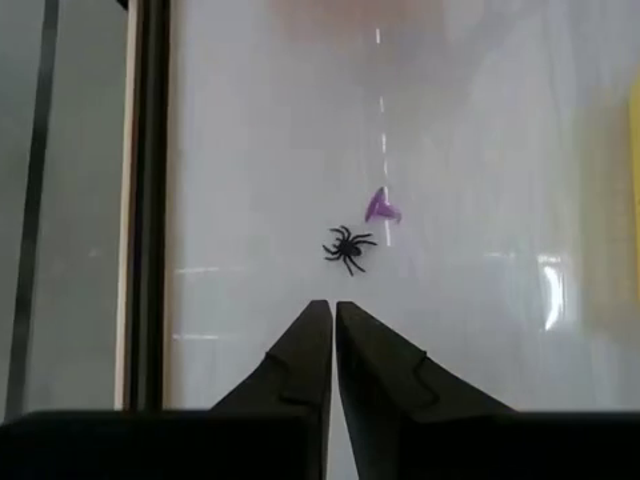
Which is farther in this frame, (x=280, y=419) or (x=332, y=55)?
(x=332, y=55)

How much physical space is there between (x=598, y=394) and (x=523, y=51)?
20.6 cm

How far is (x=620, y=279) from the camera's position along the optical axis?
24.4 cm

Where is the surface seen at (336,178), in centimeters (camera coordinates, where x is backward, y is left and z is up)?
(-29.5, -1.1, 4.2)

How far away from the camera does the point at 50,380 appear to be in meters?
1.313

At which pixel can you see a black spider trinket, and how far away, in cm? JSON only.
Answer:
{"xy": [350, 250], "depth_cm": 28.3}

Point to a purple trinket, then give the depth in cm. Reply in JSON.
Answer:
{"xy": [382, 207], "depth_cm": 28.3}

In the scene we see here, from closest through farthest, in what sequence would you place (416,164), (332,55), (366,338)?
(366,338), (416,164), (332,55)

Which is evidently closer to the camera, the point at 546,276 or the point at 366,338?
the point at 366,338

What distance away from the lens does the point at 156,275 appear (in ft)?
1.025

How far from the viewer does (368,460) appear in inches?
3.00

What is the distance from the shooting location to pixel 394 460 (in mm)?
64

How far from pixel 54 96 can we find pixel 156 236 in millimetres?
1546

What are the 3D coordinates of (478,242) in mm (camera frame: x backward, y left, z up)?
(-266, -95, -1)

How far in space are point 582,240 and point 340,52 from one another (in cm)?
19.8

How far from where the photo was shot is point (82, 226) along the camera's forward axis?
137.8cm

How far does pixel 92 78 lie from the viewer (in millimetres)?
1469

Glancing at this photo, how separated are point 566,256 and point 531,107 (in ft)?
0.305

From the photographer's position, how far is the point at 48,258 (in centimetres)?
139.5
